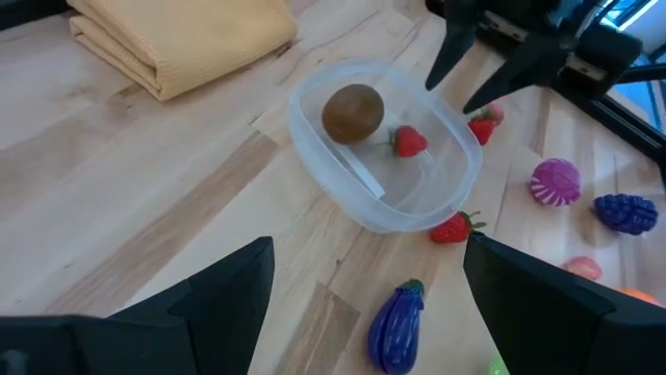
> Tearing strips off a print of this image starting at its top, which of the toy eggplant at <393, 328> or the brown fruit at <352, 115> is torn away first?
the brown fruit
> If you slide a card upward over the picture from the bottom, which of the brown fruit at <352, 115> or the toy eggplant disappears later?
the brown fruit
